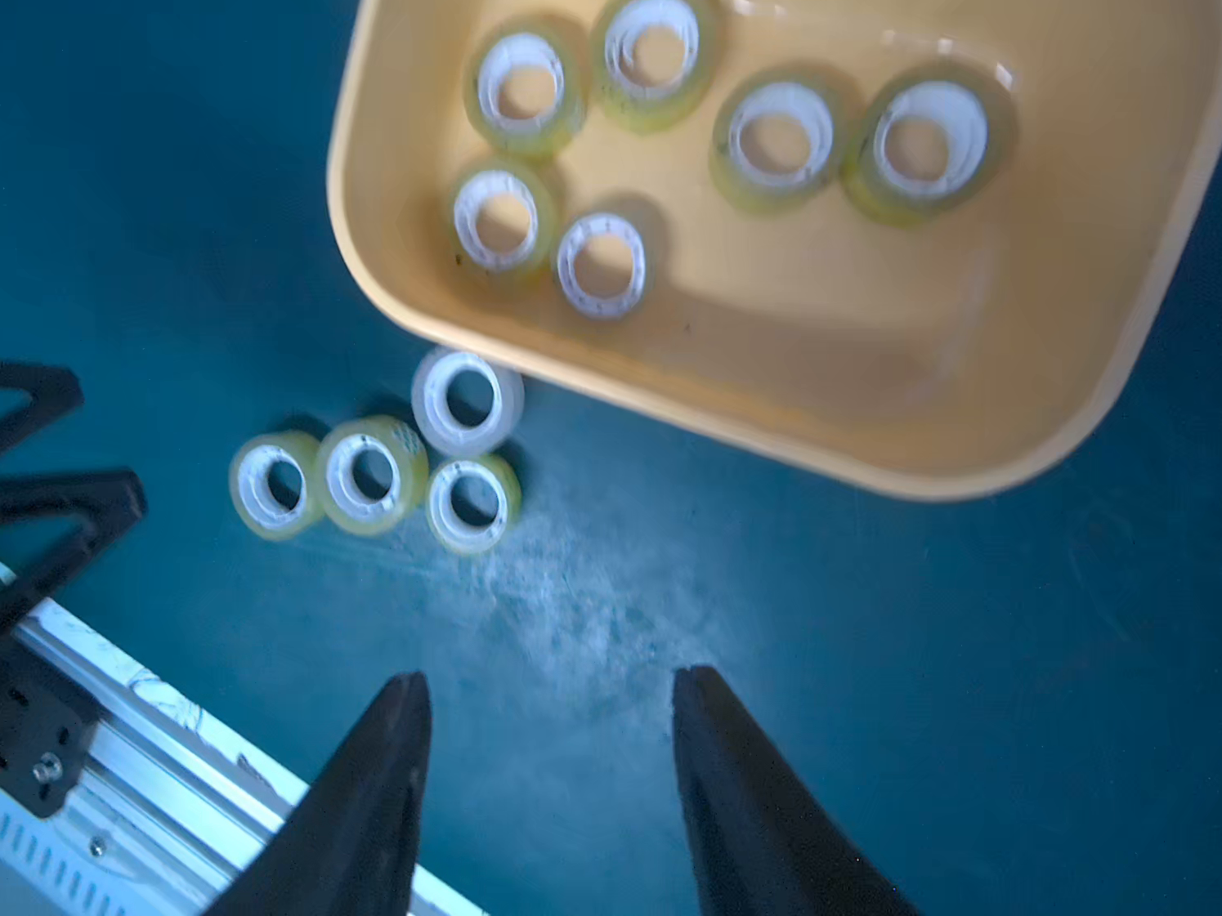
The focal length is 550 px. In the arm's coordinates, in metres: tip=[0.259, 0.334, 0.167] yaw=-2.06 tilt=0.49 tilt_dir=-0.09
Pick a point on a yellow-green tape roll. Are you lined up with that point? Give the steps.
Yellow-green tape roll: at (673, 2)
Going straight down, the gripper lands at: (608, 530)
Offset right in the image ≈ 0.025 m
Offset up in the image ≈ 0.196 m
Image right, in the arm's axes = (cos(yaw), sin(yaw)) = (cos(-2.06), sin(-2.06)) = (-0.470, -0.883)
Image up, in the arm's axes = (-sin(yaw), cos(yaw)) = (0.883, -0.470)
Move = offset right × image right + offset up × image up = 0.025 × (-0.470, -0.883) + 0.196 × (0.883, -0.470) = (0.161, -0.114) m
Goal = tip + move = (0.259, 0.334) + (0.161, -0.114) = (0.420, 0.220) m
Length of the move = √(0.161² + (-0.114)²) = 0.197 m
Lined up (within 0.02 m)? 0.197 ≥ 0.02, so no
